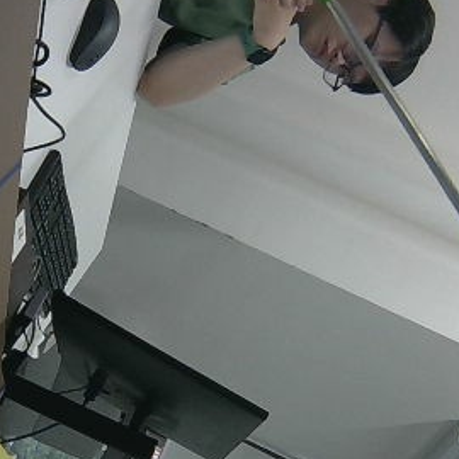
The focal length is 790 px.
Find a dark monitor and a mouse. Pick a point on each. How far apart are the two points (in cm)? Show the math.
Dark monitor: pixel (184, 405), depth ≈ 111.2 cm
Mouse: pixel (97, 31), depth ≈ 107.4 cm
Offset across the image ≈ 52.6 cm
Depth offset = 111.2 - 107.4 = 3.8 cm
Distance = √(offset across the image² + depth offset²) = √(52.6² + 3.8²) = 52.7 cm
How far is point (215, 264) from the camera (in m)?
2.484
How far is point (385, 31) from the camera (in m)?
1.384
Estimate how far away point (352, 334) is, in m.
2.468
